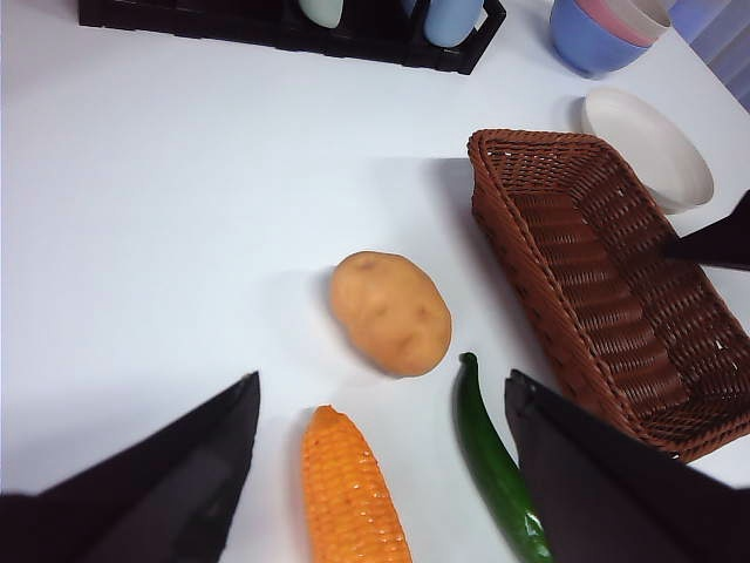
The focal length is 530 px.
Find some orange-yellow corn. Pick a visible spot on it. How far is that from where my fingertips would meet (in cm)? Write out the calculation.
Where the fingertips would meet: at (383, 389), depth ≈ 13.3 cm
Orange-yellow corn: at (353, 519), depth ≈ 26.0 cm
Ahead = object depth - fingertip depth = 26.0 - 13.3 = 12.7 cm
Right of the fingertips ≈ -1.5 cm
Down from the fingertips ≈ 8.8 cm
Distance = sqrt(ahead^2 + right^2 + down^2) = sqrt(12.7^2 + (-1.5)^2 + 8.8^2) = 15.5 cm
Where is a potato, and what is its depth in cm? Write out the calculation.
Location: (389, 305)
Edges: (356, 253), (428, 371)
Size in pixels = sqrt((428 - 356)^2 + (371 - 253)^2) = 138 px
Actual size ≈ 8.9 cm
Distance = focal length * actual size / size in pixels = 530 * 8.9 / 138 = 34.2 cm
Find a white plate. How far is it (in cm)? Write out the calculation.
Location: (654, 147)
Edges: (592, 90), (704, 202)
Size in pixels = sqrt((704 - 592)^2 + (202 - 90)^2) = 158 px
Actual size ≈ 19.9 cm
Distance = focal length * actual size / size in pixels = 530 * 19.9 / 158 = 66.8 cm
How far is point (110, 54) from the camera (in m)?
0.423
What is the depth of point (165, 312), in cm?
32.9
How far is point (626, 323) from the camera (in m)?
0.464
